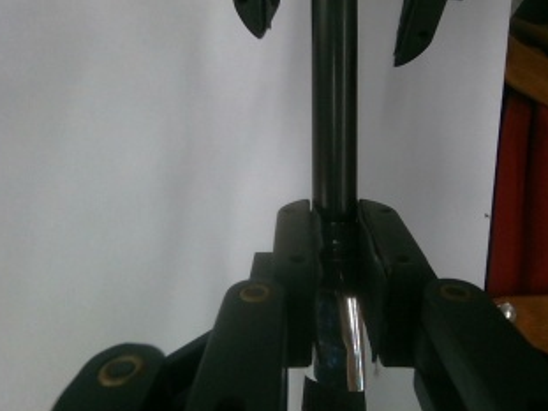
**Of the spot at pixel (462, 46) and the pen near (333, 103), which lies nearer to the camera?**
The pen near (333, 103), it seems.

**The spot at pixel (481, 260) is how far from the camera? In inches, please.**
Roughly 6.9 inches.

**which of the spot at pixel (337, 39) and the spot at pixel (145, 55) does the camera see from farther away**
The spot at pixel (145, 55) is the more distant one.

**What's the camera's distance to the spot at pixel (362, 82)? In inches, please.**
That's 7.4 inches.

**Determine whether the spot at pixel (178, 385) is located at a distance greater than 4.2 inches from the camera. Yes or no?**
no

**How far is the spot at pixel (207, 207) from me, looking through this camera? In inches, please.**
I'd say 6.8 inches.

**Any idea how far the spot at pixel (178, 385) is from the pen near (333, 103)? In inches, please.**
My estimate is 2.4 inches.

